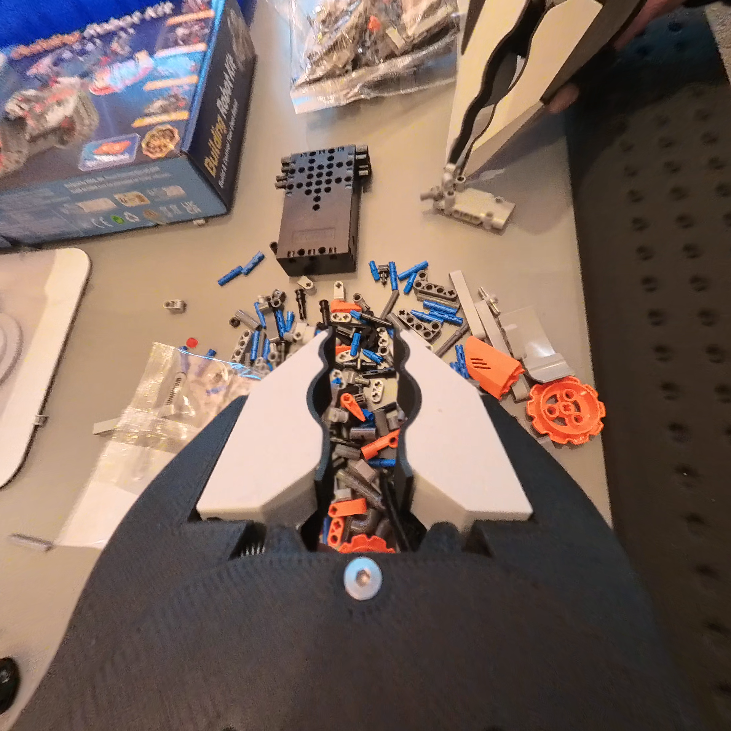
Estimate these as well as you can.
(1) For this image, determine the depth of the surface at (x=441, y=301).
Solution: 21.9 cm.
(2) For this image, determine the depth of the surface at (x=124, y=446).
Solution: 23.2 cm.
(3) For this image, determine the depth of the surface at (x=38, y=711).
Solution: 4.0 cm.
